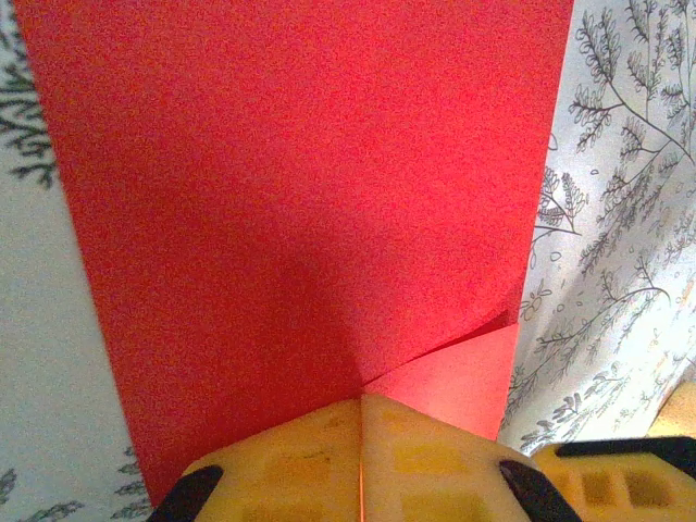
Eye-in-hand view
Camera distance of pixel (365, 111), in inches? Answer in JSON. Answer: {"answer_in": 3}
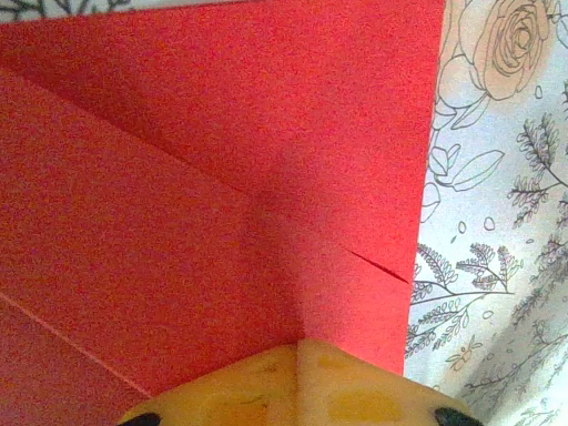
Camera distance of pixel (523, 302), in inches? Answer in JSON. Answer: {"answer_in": 6}
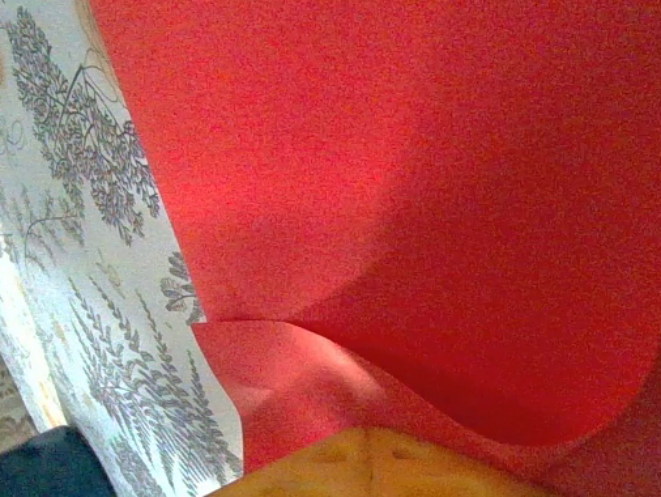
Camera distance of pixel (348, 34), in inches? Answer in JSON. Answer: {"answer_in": 3}
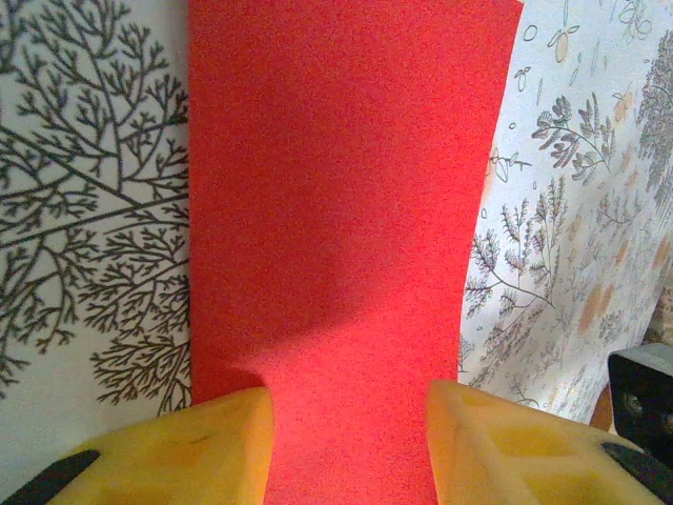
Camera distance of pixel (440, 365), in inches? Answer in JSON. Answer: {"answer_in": 6}
